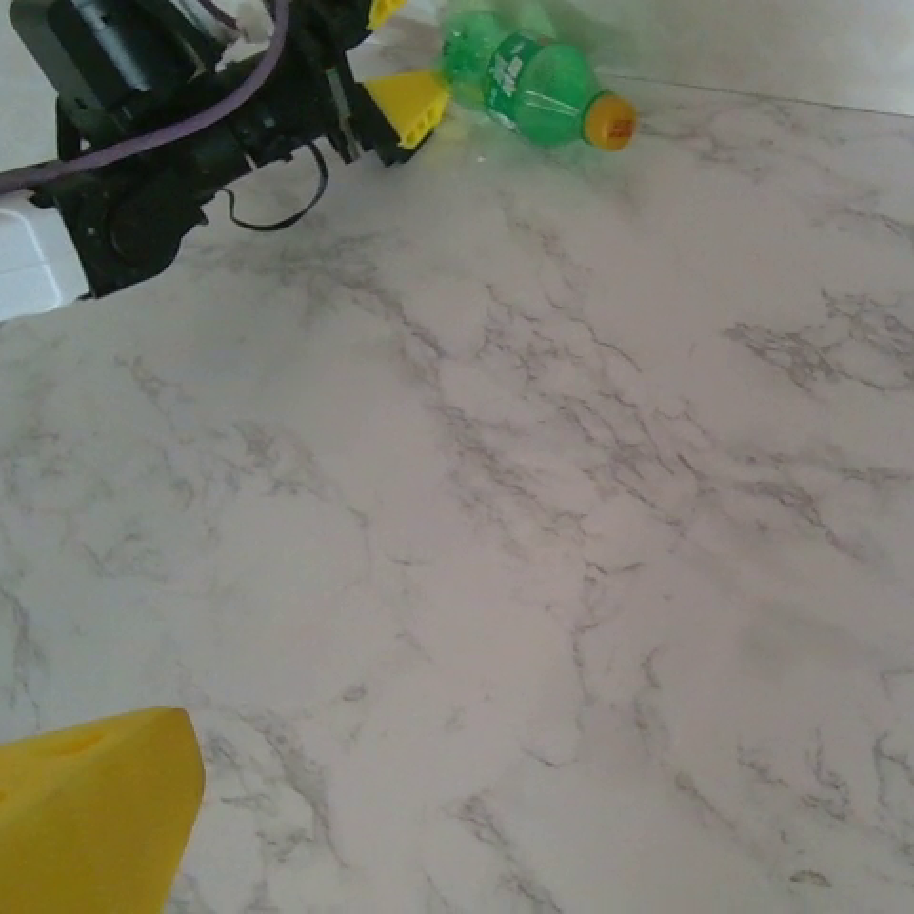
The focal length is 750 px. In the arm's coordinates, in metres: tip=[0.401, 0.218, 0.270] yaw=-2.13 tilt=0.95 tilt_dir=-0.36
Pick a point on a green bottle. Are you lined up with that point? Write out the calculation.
Green bottle: pixel (532, 80)
Where the gripper would land if it went straight down: (726, 828)
Gap right in the image ≈ -0.070 m
Gap up in the image ≈ 0.406 m
Image right, in the arm's axes = (cos(yaw), sin(yaw)) = (cos(-2.13), sin(-2.13)) = (-0.531, -0.848)
Image up, in the arm's axes = (-sin(yaw), cos(yaw)) = (0.848, -0.531)
Move = gap right × image right + gap up × image up = -0.070 × (-0.531, -0.848) + 0.406 × (0.848, -0.531) = (0.381, -0.156) m
Goal = tip + move = (0.401, 0.218) + (0.381, -0.156) = (0.782, 0.062) m
Distance to move = √(0.381² + (-0.156)²) = 0.412 m
Lined up (within 0.02 m)? 0.412 ≥ 0.02, so no
